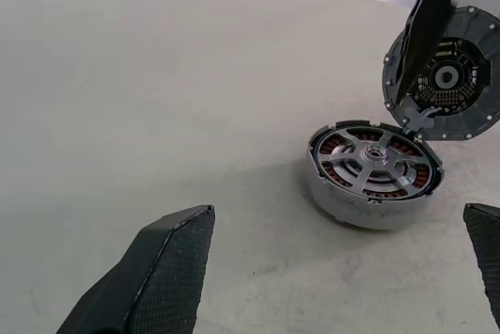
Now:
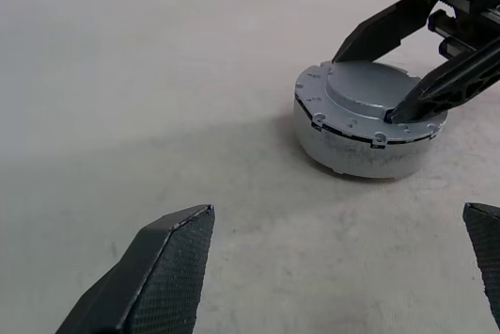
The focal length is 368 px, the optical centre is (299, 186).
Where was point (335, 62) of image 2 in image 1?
moved
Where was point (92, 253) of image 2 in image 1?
hidden
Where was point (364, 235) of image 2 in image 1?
[367, 278]
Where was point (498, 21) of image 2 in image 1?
moved
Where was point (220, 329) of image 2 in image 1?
out of view
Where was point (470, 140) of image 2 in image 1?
[468, 182]
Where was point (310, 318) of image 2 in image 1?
out of view
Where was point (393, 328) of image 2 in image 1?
out of view
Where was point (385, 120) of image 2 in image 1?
moved
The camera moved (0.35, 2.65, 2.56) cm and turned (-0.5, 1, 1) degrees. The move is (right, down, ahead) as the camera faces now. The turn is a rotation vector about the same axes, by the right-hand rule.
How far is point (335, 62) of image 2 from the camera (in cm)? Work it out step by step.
Same point in image 1: it moved, so can't triangulate
Depth ≈ 24.1 cm
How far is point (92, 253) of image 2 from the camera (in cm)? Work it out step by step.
Same point in image 1: hidden, so can't triangulate
Depth ≈ 17.1 cm
